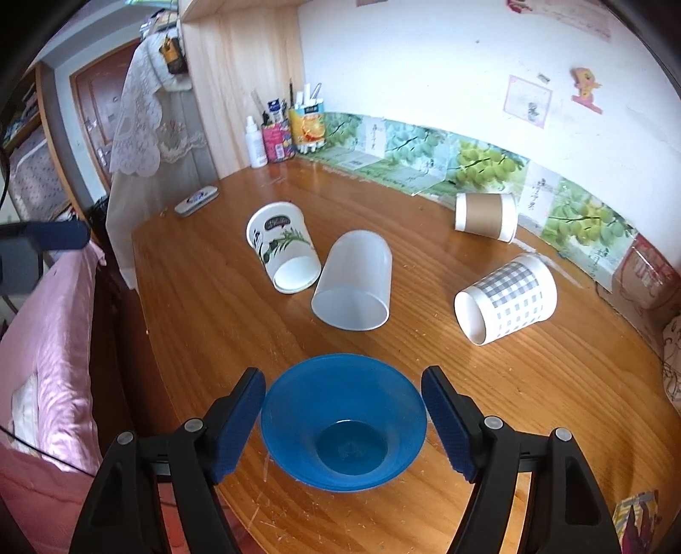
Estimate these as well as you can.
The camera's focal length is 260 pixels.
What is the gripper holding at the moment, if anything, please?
A blue bowl-shaped container
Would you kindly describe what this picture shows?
A gripper holds a blue bowl-shaped container over a wooden table where several cups lie on their sides, with a pink-covered bed to the left and a decorated white wall behind.
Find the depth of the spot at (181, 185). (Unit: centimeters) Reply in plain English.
Looks like 53.7 cm.
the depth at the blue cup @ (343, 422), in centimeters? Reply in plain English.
11.6 cm or so.
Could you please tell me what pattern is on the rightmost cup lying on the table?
Grey and white checks
